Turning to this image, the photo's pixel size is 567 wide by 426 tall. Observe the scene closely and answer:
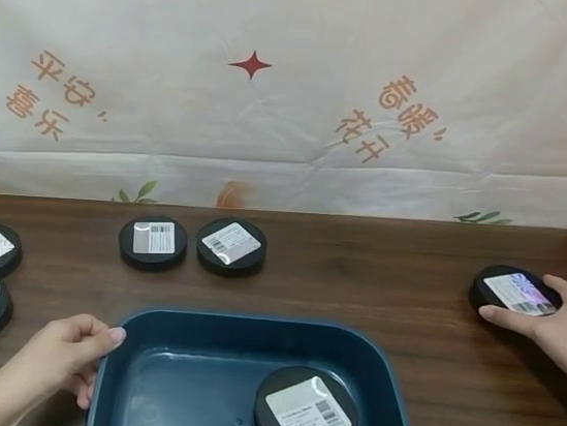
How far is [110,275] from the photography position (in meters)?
0.545

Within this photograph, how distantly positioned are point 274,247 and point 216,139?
0.528 ft

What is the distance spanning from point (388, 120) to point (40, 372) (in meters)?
0.454

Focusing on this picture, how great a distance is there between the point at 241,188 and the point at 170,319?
0.679 ft

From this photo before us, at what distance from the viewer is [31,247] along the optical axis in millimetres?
544

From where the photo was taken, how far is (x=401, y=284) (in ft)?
1.990

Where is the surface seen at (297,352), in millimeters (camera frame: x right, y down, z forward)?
(12, 154, 519)

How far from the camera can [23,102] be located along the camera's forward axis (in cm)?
50.0

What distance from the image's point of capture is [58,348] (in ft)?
1.197

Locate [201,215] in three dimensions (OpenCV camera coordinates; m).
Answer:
(-0.103, 0.004, 0.623)

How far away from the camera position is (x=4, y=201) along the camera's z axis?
23.38 inches

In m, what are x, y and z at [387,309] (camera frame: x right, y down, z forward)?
(0.106, 0.114, 0.578)

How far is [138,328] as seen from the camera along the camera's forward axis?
1.680 ft

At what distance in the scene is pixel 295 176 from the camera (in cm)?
63.0

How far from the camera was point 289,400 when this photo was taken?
0.430 meters

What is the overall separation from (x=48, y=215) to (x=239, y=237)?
0.249 m

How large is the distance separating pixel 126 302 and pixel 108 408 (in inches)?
5.05
